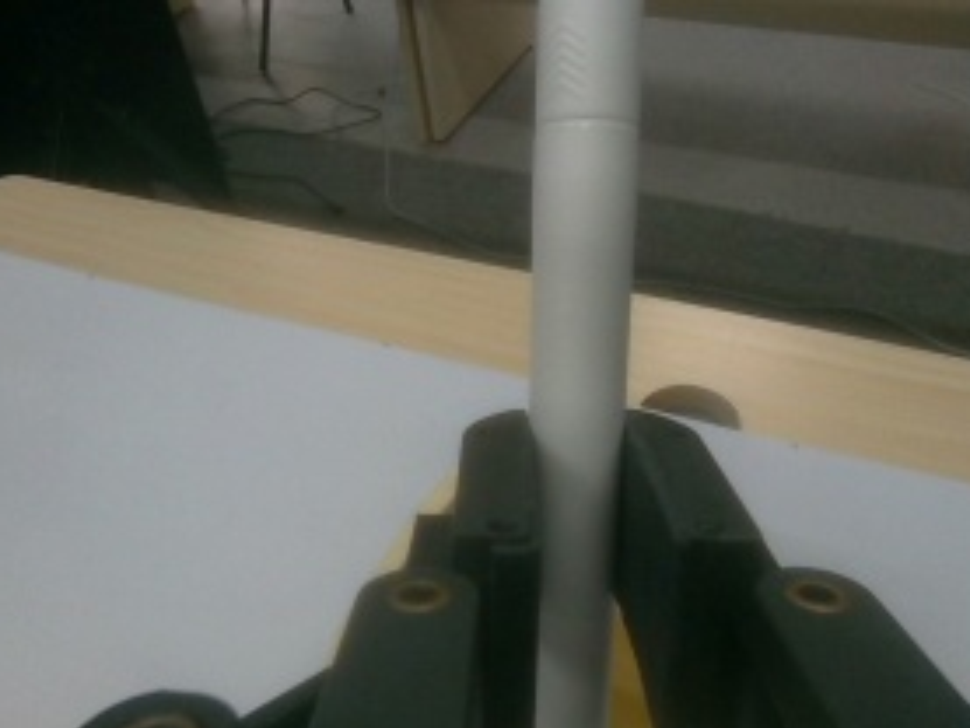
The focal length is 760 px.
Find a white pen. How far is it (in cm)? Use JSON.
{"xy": [579, 351], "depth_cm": 8.9}
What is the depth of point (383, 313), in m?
0.430
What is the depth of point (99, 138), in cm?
131.0
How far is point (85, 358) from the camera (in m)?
0.394
